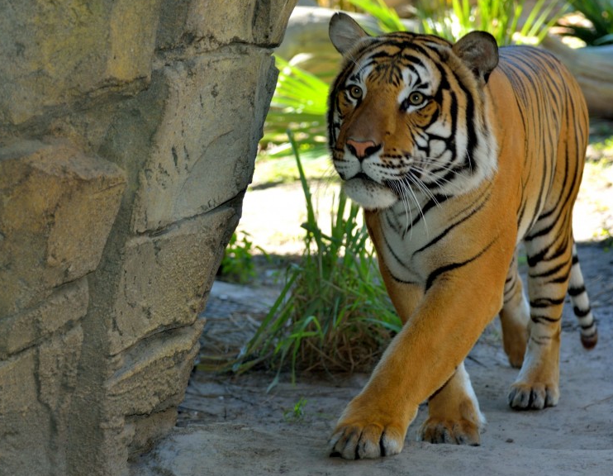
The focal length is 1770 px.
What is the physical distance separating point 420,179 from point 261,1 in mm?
1149

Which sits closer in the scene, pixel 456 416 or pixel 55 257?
pixel 55 257

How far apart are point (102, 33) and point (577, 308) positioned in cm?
505

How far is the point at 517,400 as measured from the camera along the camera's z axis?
294 inches

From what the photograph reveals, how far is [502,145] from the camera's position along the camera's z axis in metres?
6.12

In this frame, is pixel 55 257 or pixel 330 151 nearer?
pixel 55 257

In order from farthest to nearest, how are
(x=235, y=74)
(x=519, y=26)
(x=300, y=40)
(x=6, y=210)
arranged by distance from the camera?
(x=519, y=26), (x=300, y=40), (x=235, y=74), (x=6, y=210)

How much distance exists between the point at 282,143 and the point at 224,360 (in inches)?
315

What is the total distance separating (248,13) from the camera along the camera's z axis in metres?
4.75

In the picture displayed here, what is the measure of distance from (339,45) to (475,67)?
0.69 m

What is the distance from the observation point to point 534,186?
7.06 m

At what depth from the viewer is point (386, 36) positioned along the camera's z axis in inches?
249

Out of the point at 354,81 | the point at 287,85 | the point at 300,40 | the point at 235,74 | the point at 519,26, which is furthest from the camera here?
the point at 519,26

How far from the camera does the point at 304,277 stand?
333 inches

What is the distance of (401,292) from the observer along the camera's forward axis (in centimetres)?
634

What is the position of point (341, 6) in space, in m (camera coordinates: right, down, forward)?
(0.47, -3.13, 24.00)

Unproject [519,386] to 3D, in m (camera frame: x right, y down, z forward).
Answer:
(0.90, 0.63, 7.55)

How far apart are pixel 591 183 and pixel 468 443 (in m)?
7.47

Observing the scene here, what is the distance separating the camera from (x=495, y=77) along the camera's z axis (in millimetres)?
6507

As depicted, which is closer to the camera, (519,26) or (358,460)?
(358,460)

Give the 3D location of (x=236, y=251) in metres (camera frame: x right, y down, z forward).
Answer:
(-0.41, 0.08, 10.48)

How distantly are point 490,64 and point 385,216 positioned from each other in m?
0.69

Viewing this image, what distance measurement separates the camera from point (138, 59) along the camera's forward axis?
13.0 feet
